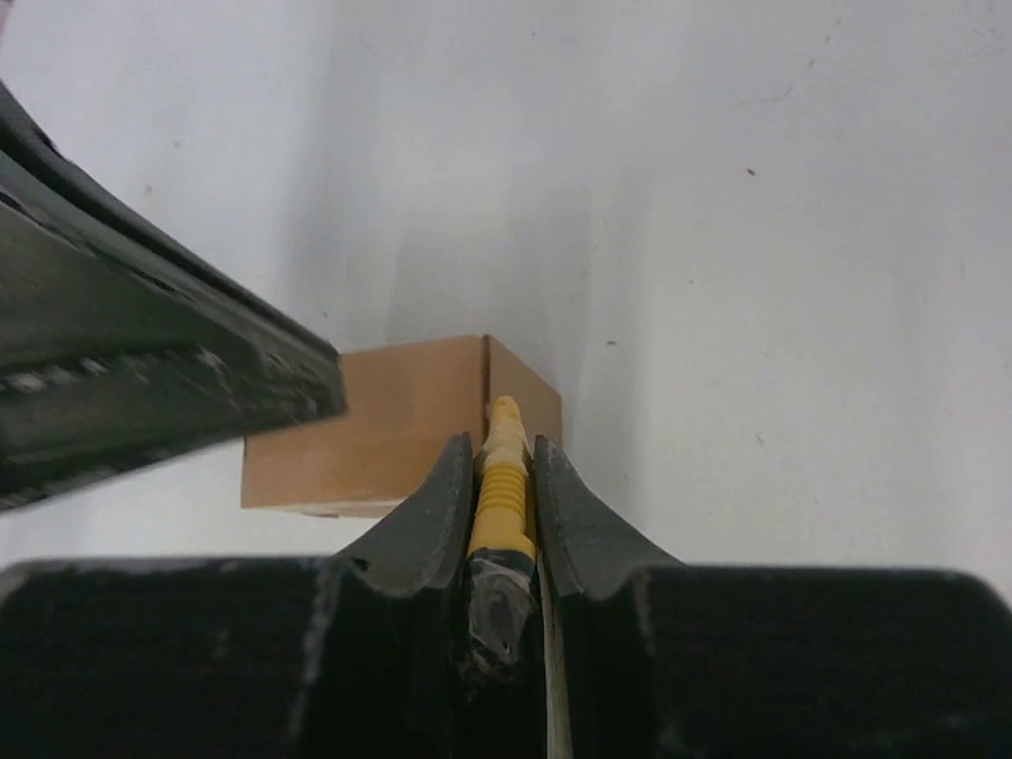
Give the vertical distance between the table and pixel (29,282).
about 9.2 inches
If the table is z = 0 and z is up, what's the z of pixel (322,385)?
about 7.2 inches
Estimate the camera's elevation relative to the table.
about 12.0 inches
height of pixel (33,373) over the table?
about 8.9 inches
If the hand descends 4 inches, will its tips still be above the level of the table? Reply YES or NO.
YES
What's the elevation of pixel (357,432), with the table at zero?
about 3.9 inches
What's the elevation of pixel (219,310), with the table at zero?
about 8.2 inches
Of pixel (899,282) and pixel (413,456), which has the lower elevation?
pixel (899,282)
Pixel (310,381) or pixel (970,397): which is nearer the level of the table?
pixel (970,397)
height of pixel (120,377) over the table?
about 8.5 inches
